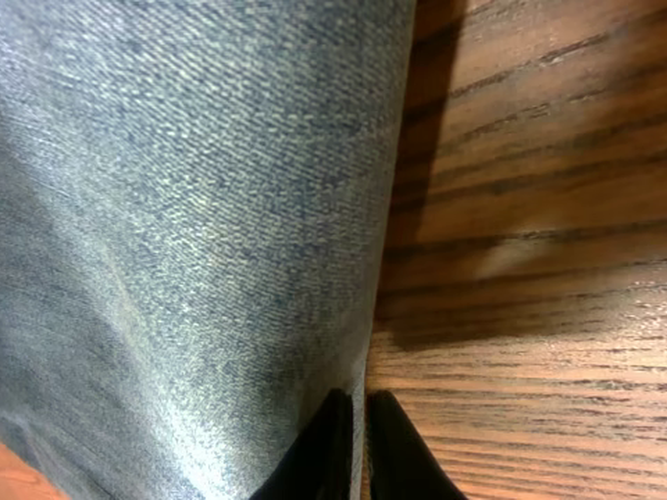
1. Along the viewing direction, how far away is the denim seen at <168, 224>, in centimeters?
9.2 centimeters
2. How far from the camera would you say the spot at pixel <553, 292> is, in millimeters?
79 millimeters
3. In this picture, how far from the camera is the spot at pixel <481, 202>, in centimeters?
7.8 centimeters
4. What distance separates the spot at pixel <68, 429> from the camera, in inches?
7.5 inches
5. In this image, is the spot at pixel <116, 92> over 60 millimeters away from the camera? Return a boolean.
true
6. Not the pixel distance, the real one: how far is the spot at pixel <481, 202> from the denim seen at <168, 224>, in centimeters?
6.1 centimeters
